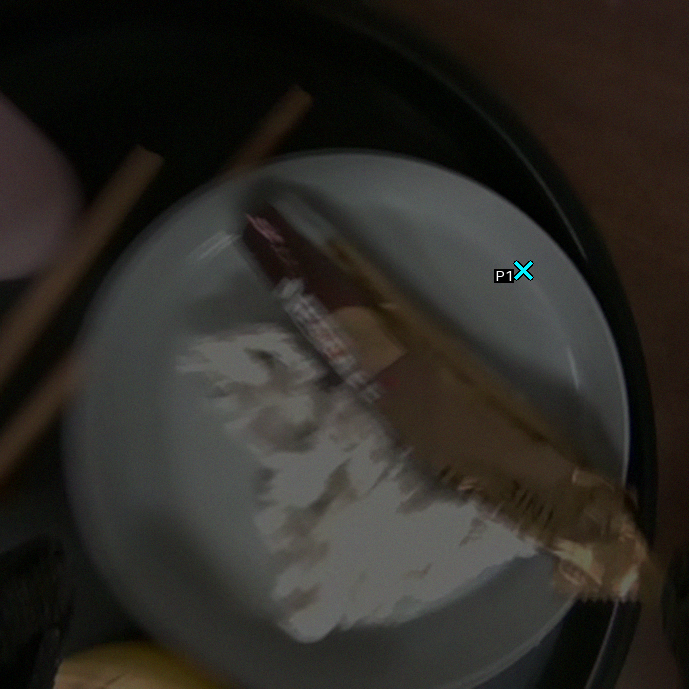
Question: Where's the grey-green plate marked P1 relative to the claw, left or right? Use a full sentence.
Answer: The lateral correction needed for the grey-green plate marked P1 is to the right.

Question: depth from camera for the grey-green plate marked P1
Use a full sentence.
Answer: The camera is separated from the grey-green plate marked P1 by 20.8 centimetres.

